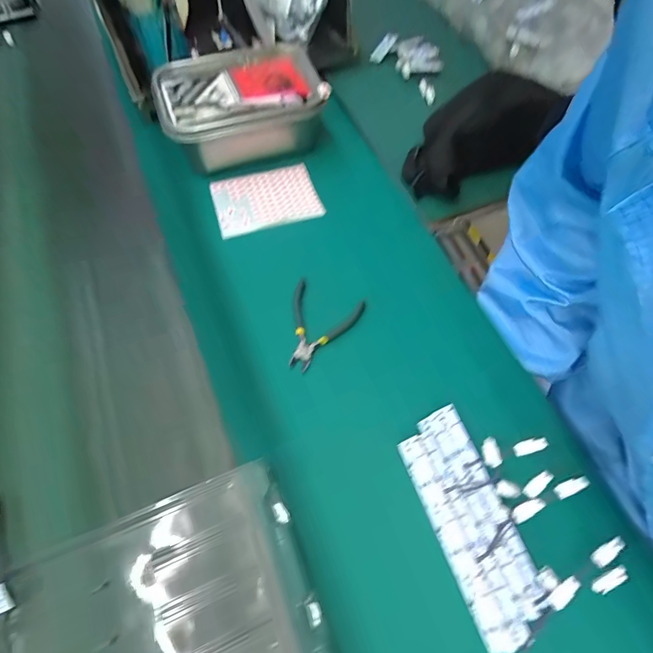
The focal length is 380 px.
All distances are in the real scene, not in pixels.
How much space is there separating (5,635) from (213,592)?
7.08 inches

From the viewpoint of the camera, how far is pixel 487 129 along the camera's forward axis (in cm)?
53.4

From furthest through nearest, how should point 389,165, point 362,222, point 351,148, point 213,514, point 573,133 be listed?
point 362,222, point 389,165, point 351,148, point 213,514, point 573,133

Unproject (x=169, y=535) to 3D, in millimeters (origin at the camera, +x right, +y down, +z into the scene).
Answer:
(-154, 205, 374)

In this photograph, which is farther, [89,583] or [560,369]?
[560,369]

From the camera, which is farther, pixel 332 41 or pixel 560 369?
pixel 332 41

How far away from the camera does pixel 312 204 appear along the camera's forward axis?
58.0 centimetres

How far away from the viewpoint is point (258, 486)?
0.390 metres

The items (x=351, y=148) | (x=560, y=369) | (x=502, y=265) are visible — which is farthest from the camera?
(x=351, y=148)

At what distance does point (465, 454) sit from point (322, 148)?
1.720 feet

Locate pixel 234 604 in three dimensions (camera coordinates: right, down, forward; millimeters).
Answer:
(-84, 254, 349)

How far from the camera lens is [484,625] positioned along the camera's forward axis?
1.133ft

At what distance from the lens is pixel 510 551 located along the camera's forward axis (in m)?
0.366

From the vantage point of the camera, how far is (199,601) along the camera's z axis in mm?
351

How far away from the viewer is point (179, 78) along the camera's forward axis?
56.8 centimetres

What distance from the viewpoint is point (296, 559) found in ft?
1.209

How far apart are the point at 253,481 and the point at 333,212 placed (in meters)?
0.570

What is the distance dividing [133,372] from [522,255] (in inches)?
30.53

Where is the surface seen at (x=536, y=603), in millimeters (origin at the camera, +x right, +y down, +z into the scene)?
(191, 251, 347)

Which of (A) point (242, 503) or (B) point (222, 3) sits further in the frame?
(B) point (222, 3)

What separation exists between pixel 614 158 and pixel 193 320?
76.4 centimetres

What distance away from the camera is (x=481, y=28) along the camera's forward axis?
0.768 metres

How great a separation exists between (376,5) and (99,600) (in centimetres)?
115.5
